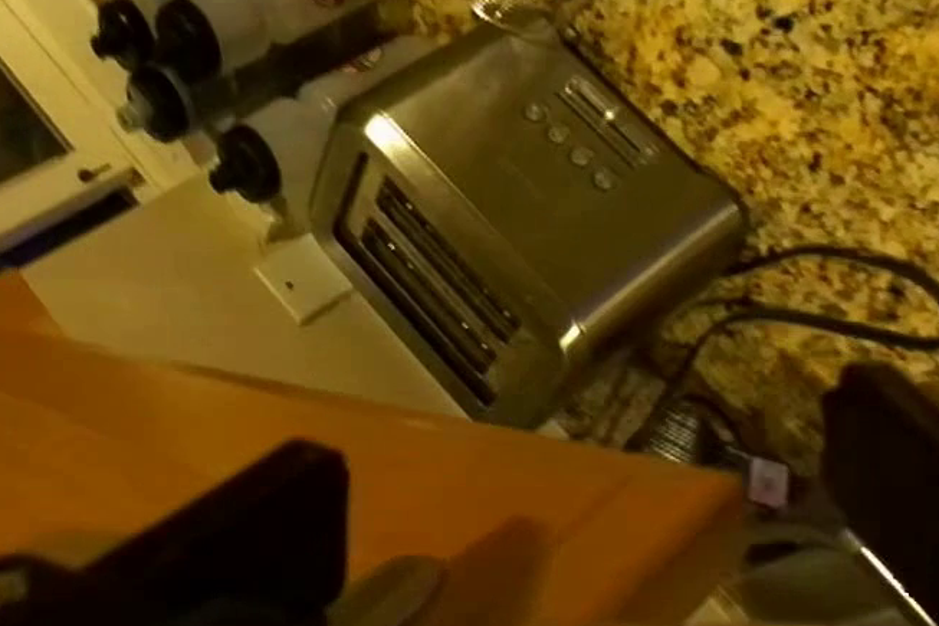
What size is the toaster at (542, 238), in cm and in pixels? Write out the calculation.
True span ≈ 24.3 cm
Opposite edges: (395, 74), (629, 335)
Apparent span = sqrt((629 - 395)^2 + (335 - 74)^2) = 351 px
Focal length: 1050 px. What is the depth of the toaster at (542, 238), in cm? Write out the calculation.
Distance = focal length * true span / apparent span = 1050 * 24.3 / 351 = 72.7 cm
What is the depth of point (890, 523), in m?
0.144
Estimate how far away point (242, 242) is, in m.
0.923
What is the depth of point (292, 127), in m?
0.852
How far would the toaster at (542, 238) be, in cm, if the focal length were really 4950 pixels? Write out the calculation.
Distance = focal length * true span / apparent span = 4950 * 24.3 / 351 = 342.7 cm
